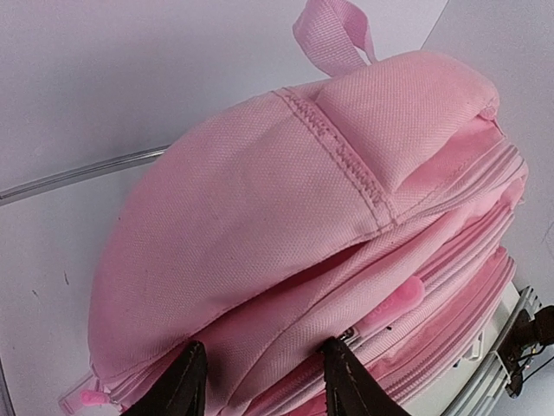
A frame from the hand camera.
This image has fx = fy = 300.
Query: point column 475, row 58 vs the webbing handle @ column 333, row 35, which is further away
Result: Point column 475, row 58.
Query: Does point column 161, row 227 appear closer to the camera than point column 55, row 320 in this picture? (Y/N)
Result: Y.
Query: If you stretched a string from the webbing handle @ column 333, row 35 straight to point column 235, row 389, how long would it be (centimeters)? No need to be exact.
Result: About 15 cm.
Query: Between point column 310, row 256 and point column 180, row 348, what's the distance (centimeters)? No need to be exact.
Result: About 5 cm.
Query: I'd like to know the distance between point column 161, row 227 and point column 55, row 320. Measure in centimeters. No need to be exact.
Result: About 42 cm.
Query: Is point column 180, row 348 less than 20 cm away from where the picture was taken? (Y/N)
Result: Y.
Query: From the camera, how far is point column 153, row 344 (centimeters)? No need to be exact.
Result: About 9 cm.
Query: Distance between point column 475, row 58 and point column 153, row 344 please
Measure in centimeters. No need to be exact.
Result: About 91 cm.
